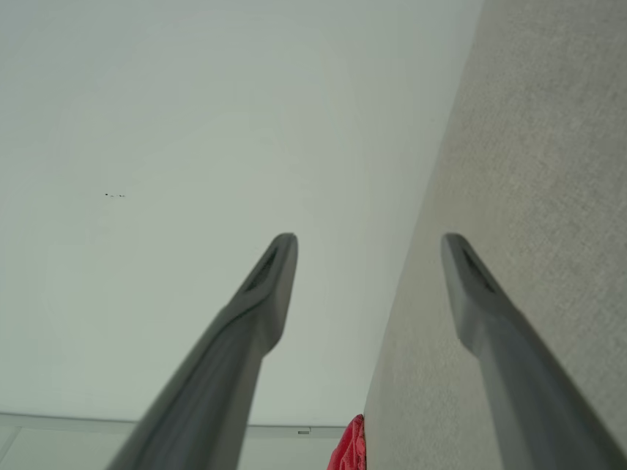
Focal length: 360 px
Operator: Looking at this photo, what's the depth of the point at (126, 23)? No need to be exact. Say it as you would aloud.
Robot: fifty-five centimetres
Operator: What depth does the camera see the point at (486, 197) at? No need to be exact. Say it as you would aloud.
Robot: twenty-four centimetres
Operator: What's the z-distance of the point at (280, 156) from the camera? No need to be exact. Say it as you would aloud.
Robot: sixty-four centimetres
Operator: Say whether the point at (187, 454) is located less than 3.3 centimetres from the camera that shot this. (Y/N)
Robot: N
